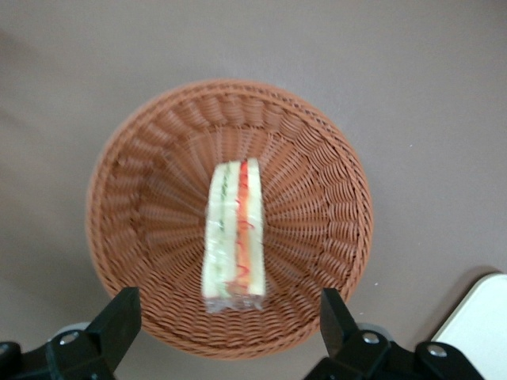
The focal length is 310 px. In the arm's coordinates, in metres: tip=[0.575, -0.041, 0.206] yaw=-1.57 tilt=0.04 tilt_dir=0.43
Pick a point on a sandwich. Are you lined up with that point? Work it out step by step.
Sandwich: at (233, 234)
Spot straight below the gripper: (242, 242)
Gap right in the picture ≈ -0.008 m
Gap up in the picture ≈ 0.005 m
Picture right, in the arm's axes = (cos(yaw), sin(yaw)) = (cos(-1.57), sin(-1.57)) = (0.001, -1.000)
Picture up, in the arm's axes = (-sin(yaw), cos(yaw)) = (1.000, 0.001)
Move = gap right · picture right + gap up · picture up = -0.008 · (0.001, -1.000) + 0.005 · (1.000, 0.001) = (0.005, 0.008) m
Target = tip + move = (0.575, -0.041) + (0.005, 0.008) = (0.580, -0.033) m
Length of the move = √(0.005² + 0.008²) = 0.009 m
Lined up (within 0.02 m)? 0.009 < 0.02, so yes
